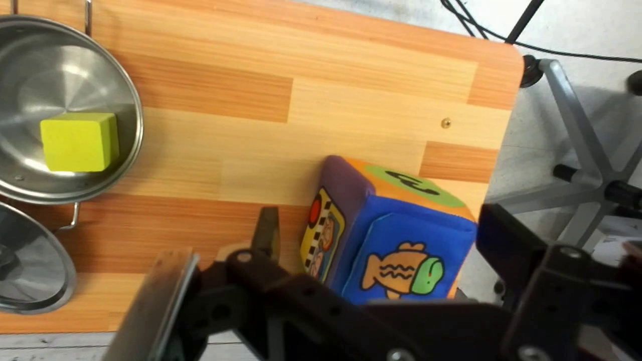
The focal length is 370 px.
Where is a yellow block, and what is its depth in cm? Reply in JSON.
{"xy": [75, 143], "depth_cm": 20.6}
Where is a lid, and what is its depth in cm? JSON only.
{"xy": [35, 265], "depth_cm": 23.4}
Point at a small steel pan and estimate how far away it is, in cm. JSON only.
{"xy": [135, 115], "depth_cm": 23.4}
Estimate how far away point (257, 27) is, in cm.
23.9
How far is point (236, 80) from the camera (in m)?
0.246
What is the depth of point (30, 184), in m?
0.219
